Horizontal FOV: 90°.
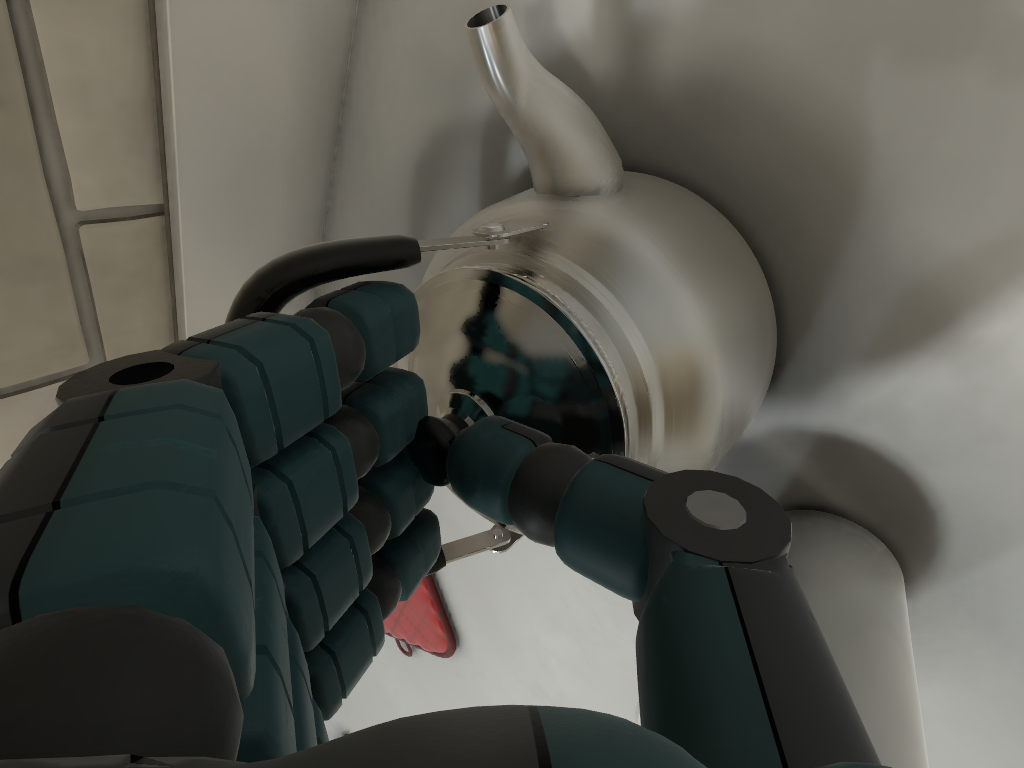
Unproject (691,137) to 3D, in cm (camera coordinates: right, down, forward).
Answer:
(7.3, -10.0, 20.8)

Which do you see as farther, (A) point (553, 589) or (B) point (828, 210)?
(A) point (553, 589)

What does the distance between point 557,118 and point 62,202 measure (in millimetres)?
254

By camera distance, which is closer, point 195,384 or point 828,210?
point 195,384

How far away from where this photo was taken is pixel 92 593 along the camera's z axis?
0.048 metres

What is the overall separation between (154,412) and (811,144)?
0.709 ft

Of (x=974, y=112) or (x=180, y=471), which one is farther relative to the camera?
(x=974, y=112)

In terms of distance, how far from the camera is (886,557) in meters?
0.213

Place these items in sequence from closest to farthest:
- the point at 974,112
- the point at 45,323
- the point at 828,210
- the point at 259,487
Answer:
1. the point at 259,487
2. the point at 974,112
3. the point at 828,210
4. the point at 45,323

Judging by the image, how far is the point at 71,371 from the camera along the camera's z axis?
0.315 metres

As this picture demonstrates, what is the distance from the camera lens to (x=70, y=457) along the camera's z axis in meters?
0.064

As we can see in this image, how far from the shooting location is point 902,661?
0.171 m

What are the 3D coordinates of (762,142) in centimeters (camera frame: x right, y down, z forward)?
(9.5, -9.2, 19.5)

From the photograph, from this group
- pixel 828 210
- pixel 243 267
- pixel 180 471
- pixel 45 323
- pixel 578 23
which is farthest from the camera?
pixel 243 267

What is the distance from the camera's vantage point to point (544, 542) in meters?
0.138

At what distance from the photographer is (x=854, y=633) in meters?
0.169

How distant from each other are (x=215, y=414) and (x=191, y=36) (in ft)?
0.807

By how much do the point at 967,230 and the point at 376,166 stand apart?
291 millimetres

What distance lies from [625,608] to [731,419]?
19.9 cm

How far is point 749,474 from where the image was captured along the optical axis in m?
0.247

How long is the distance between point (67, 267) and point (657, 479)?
320 millimetres

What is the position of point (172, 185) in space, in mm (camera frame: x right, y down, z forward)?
(-183, -107, 276)

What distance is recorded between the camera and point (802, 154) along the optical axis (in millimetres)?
189
